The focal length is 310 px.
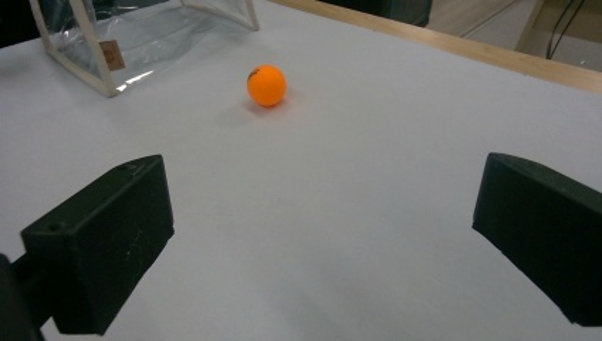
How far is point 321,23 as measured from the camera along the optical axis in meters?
0.476

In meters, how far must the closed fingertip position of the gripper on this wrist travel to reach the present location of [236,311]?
0.113

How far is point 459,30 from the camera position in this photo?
203.0 centimetres

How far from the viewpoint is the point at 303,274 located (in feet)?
0.640

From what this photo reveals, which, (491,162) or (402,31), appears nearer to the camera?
(491,162)

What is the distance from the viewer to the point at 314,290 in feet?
0.614

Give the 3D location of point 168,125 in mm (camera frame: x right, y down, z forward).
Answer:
(-134, -45, 313)

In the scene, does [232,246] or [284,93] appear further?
[284,93]

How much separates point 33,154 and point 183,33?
279 millimetres

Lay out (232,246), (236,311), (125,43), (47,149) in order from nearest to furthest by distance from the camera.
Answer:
(236,311) → (232,246) → (47,149) → (125,43)

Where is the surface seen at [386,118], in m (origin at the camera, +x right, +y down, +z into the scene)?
(0.085, -0.050, 0.302)

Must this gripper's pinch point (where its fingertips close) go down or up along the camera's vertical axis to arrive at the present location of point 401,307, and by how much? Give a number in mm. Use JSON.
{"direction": "down", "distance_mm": 73}

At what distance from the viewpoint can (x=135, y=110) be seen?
336 mm

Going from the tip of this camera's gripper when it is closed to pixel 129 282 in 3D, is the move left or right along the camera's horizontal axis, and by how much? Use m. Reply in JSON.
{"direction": "left", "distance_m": 0.047}

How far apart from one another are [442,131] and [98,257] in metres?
0.287

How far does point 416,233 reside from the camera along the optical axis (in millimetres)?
211

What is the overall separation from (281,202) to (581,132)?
272 millimetres

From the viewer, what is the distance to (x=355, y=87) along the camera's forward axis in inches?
13.54

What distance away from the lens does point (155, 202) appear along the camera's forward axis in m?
0.080

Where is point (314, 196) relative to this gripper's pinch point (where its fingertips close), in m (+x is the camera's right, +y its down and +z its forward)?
(0.002, 0.014, 0.126)

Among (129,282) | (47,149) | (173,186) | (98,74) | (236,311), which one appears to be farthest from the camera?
(98,74)

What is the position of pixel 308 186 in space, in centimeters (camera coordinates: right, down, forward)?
(0.7, 1.3, 24.6)

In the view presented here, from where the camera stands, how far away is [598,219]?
0.060 m

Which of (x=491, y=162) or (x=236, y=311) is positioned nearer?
(x=491, y=162)

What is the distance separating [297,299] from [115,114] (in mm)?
284

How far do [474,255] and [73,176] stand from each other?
32.3cm

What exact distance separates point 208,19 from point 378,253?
482mm
